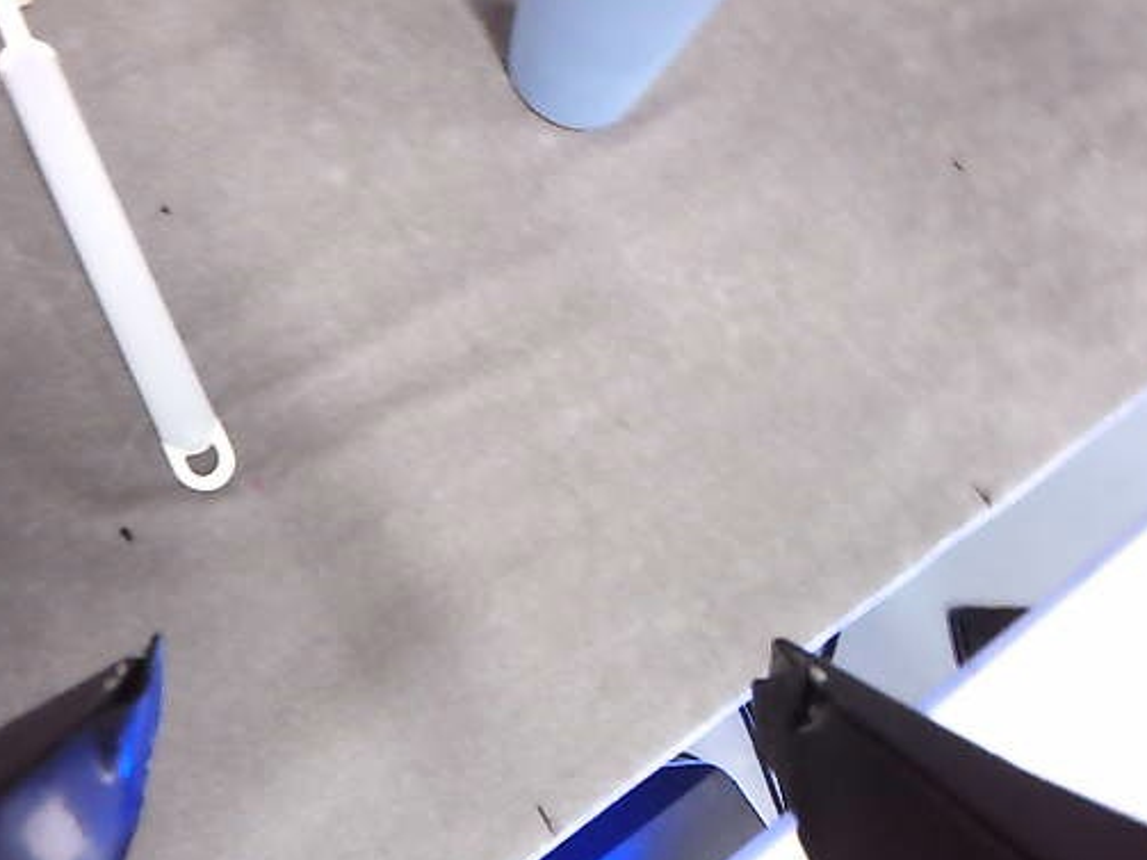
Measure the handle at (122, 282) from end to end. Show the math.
True size ~ 17.8 cm
Opposite edges: (7, 24), (216, 490)
Size in pixels = sqrt((216 - 7)**2 + (490 - 24)**2) = 511 px
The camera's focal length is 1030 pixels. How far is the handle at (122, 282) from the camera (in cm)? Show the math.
Distance = focal length * true size / size in pixels = 1030 * 17.8 / 511 = 35.9 cm
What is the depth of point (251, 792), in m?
0.305
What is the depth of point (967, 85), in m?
0.494
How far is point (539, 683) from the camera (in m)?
0.338
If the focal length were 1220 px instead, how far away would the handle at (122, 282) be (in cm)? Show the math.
Distance = focal length * true size / size in pixels = 1220 * 17.8 / 511 = 42.5 cm
